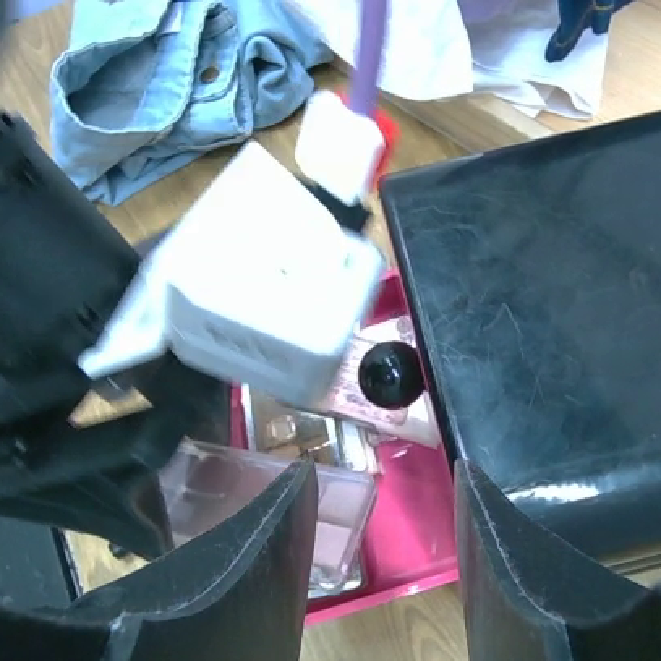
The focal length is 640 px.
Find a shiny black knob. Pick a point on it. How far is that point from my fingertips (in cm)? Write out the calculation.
Where the fingertips would meet: at (383, 476), depth ≈ 14.9 cm
Shiny black knob: at (389, 368), depth ≈ 27.3 cm
Forward = object depth - fingertip depth = 27.3 - 14.9 = 12.4 cm
Right of the fingertips ≈ -0.2 cm
Down from the fingertips ≈ -3.0 cm
Straight-line distance = √(forward² + right² + down²) = √(12.4² + (-0.2)² + (-3.0)²) = 12.8 cm
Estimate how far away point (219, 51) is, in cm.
51.9
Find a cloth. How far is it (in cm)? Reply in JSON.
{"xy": [162, 81], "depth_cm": 50.1}
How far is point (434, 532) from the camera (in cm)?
33.3
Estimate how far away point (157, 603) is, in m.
0.072
